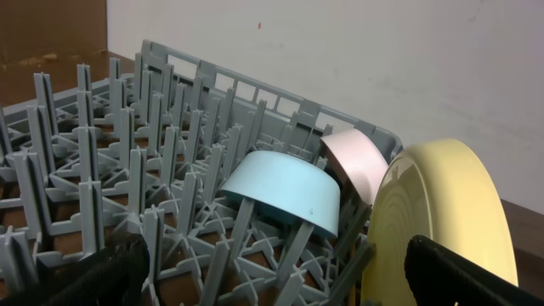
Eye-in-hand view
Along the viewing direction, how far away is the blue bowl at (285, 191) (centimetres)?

21.6 cm

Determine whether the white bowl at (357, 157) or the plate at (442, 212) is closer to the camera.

the plate

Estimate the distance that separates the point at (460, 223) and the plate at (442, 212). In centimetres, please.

0.8 cm

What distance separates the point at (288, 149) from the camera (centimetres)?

48.2 cm

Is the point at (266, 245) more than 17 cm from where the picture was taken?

yep

